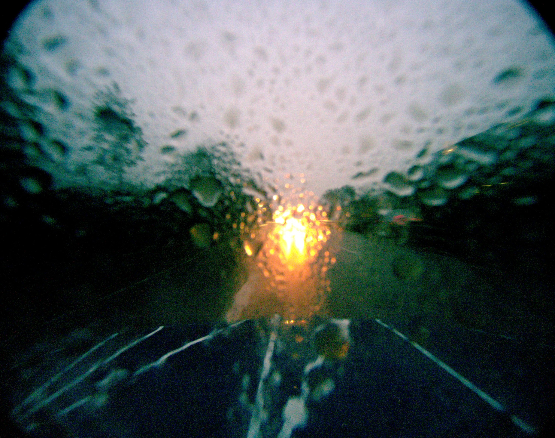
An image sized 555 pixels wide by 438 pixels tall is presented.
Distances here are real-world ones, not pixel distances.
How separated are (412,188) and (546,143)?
23.4 m

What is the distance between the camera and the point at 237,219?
4459cm

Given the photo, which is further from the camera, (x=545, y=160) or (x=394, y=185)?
(x=394, y=185)

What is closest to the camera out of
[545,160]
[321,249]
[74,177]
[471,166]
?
[321,249]

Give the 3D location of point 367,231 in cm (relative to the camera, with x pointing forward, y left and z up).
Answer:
(1893, -864, -104)

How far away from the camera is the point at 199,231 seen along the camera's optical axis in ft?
76.8

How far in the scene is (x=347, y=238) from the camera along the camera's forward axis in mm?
14982

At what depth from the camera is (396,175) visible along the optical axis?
44.9 meters

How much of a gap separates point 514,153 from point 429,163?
138 feet

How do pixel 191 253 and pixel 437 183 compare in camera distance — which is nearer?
pixel 191 253

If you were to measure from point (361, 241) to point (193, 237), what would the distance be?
58.8 feet

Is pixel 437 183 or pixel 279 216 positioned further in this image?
pixel 437 183

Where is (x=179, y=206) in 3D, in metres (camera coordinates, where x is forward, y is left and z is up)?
(20.28, 10.29, 1.52)

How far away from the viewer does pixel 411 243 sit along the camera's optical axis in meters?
11.1

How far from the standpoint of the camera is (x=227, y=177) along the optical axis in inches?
1495

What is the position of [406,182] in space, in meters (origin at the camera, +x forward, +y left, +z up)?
(42.94, -28.07, 8.45)

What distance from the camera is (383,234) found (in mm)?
16570

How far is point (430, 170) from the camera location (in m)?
59.8

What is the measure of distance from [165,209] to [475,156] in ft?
130

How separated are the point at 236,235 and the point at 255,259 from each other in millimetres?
14347

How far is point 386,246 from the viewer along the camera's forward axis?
1103 centimetres

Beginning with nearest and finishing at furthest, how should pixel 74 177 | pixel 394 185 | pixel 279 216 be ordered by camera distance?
pixel 279 216
pixel 74 177
pixel 394 185

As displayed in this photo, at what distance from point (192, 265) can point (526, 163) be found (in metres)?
36.3
